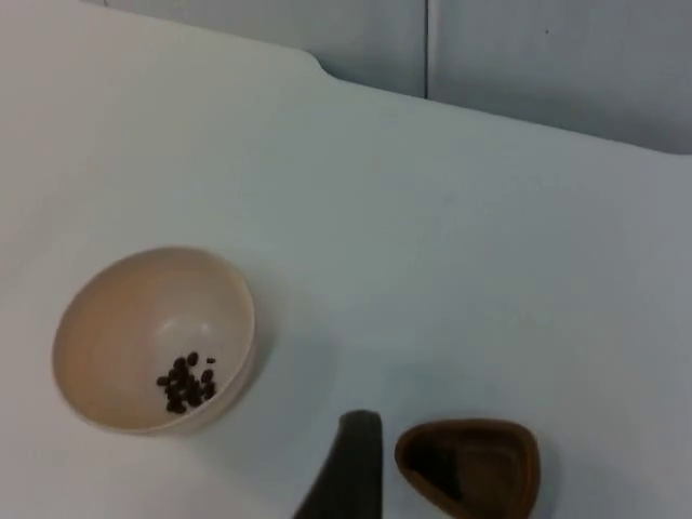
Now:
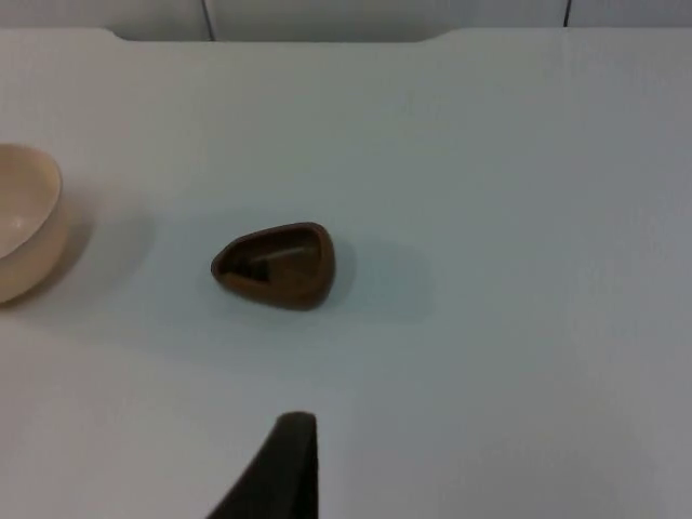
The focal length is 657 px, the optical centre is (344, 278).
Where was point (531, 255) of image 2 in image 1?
out of view
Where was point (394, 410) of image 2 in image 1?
out of view
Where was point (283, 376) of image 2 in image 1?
out of view
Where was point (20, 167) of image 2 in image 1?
[215, 276]
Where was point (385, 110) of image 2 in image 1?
[621, 258]
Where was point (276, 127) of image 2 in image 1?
[486, 251]
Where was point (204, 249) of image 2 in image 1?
[388, 409]
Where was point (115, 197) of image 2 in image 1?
[301, 309]
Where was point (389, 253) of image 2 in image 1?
[600, 480]
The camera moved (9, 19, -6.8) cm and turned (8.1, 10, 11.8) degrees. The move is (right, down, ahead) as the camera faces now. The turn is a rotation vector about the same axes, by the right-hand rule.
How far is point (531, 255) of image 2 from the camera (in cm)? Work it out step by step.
Match in image 1: out of view, so can't triangulate
Depth by eye ≈ 50.9 cm
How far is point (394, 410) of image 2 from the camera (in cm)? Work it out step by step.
Match in image 1: out of view, so can't triangulate
Depth by eye ≈ 43.4 cm
